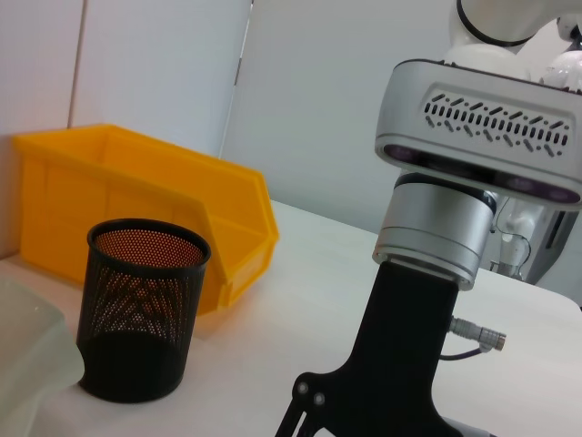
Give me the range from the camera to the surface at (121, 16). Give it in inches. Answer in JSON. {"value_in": 22.8}
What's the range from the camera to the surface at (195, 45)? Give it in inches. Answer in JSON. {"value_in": 29.8}
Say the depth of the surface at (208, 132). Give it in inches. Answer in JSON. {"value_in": 35.3}
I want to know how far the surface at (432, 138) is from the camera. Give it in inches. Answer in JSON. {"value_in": 8.3}
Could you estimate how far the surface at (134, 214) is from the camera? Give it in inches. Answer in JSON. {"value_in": 18.3}
